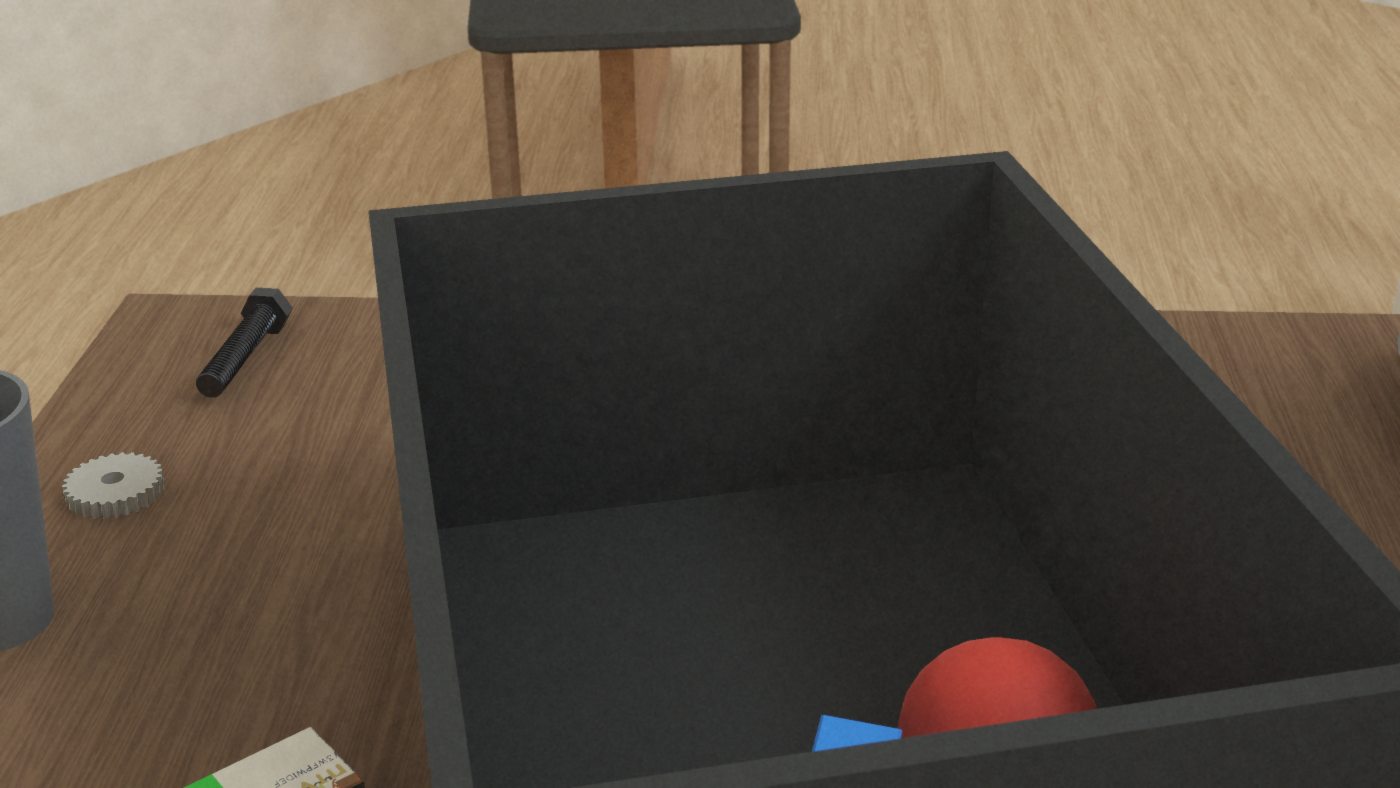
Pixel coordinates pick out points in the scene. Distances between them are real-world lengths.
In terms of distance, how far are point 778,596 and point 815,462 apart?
99 millimetres

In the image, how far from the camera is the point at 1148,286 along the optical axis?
2677mm

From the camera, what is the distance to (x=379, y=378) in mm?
1012

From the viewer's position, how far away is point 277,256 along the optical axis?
2.81 metres

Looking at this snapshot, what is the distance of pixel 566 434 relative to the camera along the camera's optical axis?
863 millimetres

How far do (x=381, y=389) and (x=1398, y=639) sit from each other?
1.998 feet

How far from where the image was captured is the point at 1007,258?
83.4 centimetres

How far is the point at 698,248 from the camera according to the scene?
0.83 metres

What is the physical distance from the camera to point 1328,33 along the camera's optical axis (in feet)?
12.00

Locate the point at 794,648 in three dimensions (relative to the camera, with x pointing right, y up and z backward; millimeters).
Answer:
(42, -112, -791)

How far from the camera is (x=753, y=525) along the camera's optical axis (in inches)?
34.43

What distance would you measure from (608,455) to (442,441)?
0.08m

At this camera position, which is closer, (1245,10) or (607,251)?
(607,251)

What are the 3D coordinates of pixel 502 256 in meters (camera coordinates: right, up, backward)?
(-0.089, 0.062, -0.810)

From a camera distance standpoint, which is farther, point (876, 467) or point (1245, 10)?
point (1245, 10)

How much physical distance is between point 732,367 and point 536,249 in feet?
0.38

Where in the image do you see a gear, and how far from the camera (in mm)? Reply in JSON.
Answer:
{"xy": [113, 485], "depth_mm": 902}
